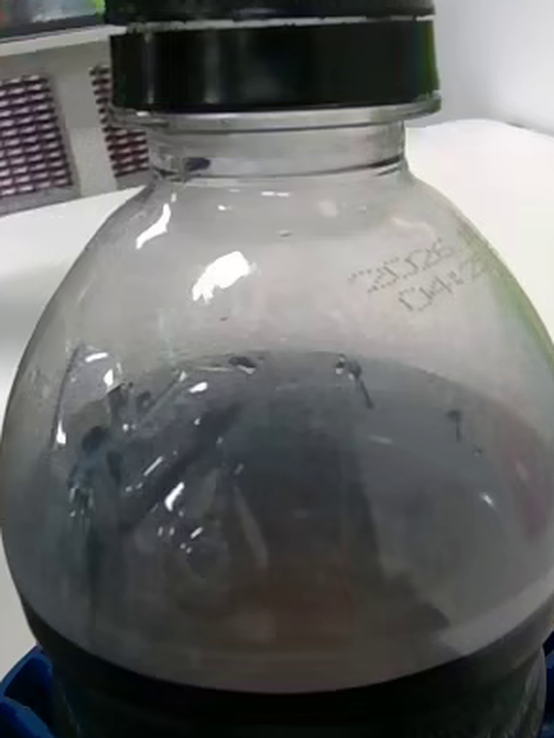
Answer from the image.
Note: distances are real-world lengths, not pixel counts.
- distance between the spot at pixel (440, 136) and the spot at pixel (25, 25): 1.039 m
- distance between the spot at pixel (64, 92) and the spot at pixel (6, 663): 1.450 m
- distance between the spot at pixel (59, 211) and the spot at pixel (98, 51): 0.843 m
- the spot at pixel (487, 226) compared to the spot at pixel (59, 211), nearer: the spot at pixel (487, 226)
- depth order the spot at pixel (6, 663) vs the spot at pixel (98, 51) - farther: the spot at pixel (98, 51)
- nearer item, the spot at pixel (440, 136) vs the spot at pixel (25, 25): the spot at pixel (440, 136)
